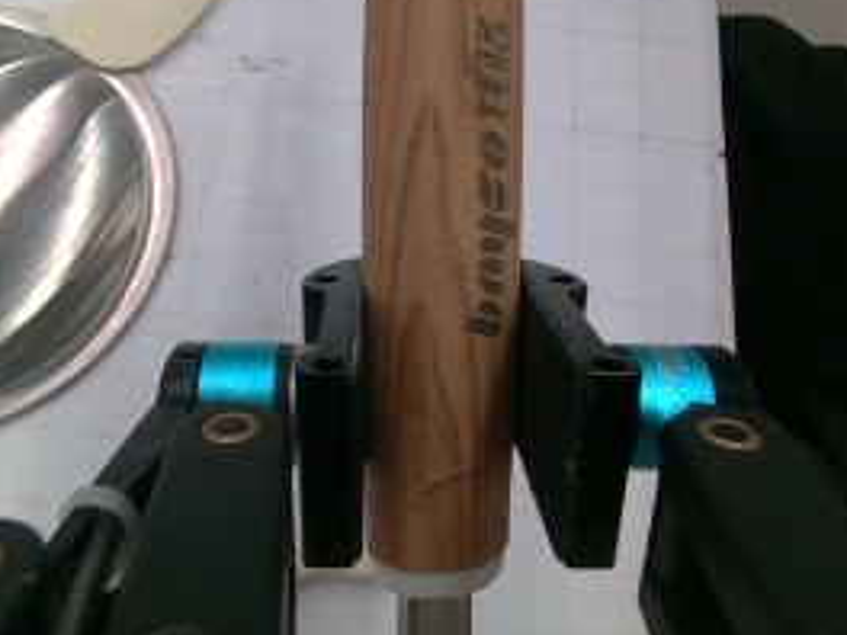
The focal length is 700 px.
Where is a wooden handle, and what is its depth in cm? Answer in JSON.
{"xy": [441, 33], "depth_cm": 8.6}
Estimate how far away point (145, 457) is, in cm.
7.2
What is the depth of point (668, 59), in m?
0.242
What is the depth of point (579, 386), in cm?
7.5
